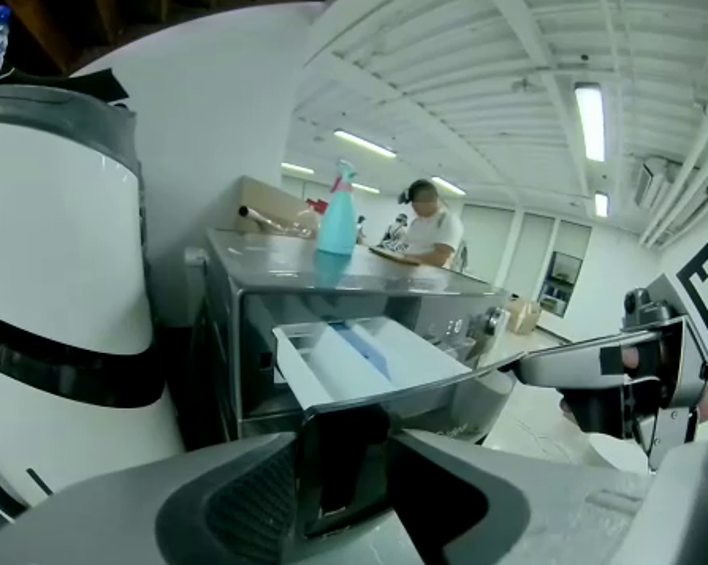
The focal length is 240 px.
[INFO] drawer position in the image: (355, 360)
